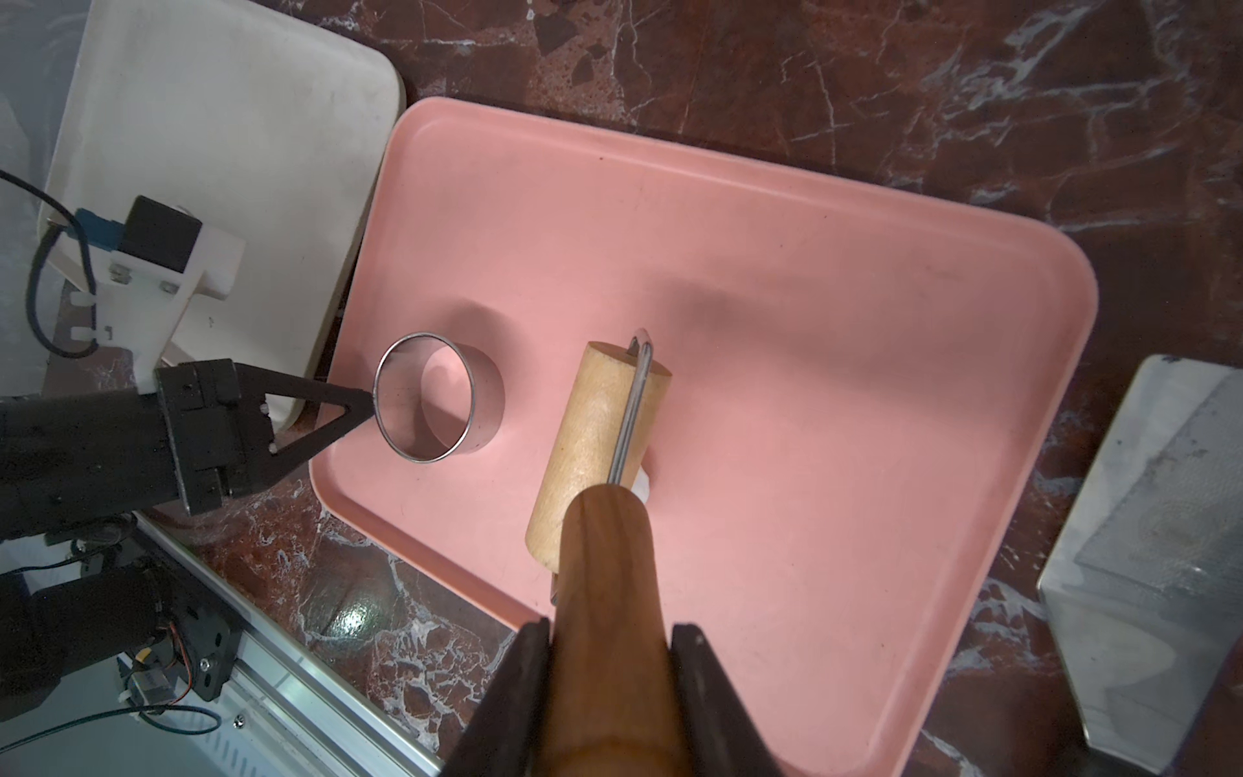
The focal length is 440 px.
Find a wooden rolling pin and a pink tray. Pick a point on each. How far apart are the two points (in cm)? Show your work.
Wooden rolling pin: at (580, 460), depth ≈ 17.7 cm
Pink tray: at (869, 325), depth ≈ 21.0 cm
Gap across the image ≈ 14.8 cm
Depth gap = 21.0 - 17.7 = 3.3 cm
Total distance = √(gap across the image² + depth gap²) = √(14.8² + 3.3²) = 15.2 cm
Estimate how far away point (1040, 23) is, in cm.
19.2
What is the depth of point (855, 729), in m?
0.212
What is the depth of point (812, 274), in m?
0.218
